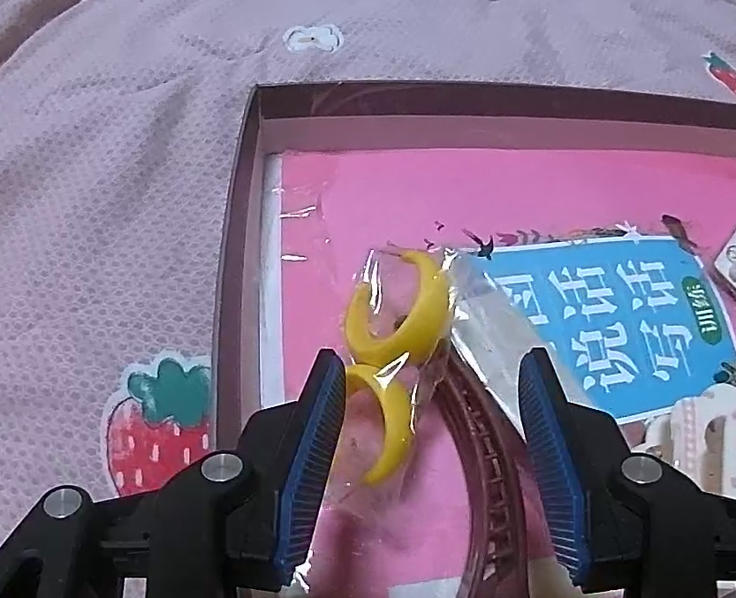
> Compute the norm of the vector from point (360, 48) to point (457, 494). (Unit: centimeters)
23.4 cm
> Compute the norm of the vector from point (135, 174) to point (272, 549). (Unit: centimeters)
19.4 cm
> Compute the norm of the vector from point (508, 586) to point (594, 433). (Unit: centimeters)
6.8 cm
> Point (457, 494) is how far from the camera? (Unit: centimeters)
16.7 cm
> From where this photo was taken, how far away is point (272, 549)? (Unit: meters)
0.068 m
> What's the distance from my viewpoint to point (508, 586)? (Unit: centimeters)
12.8 cm
